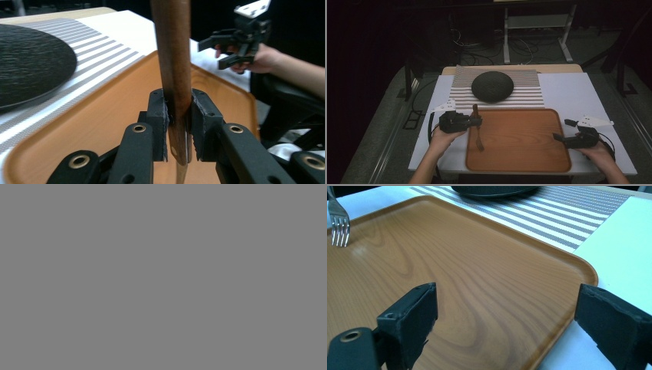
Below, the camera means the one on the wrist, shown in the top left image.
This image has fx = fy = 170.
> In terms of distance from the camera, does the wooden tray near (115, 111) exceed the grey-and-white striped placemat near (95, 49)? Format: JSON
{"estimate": false}
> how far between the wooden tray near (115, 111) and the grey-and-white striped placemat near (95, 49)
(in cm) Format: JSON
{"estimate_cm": 19.0}
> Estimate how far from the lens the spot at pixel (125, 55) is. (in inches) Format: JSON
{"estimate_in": 15.4}
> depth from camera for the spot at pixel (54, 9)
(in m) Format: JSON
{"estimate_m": 2.091}
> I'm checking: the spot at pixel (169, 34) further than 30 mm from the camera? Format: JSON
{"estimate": true}
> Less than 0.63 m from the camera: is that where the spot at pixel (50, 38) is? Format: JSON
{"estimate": true}
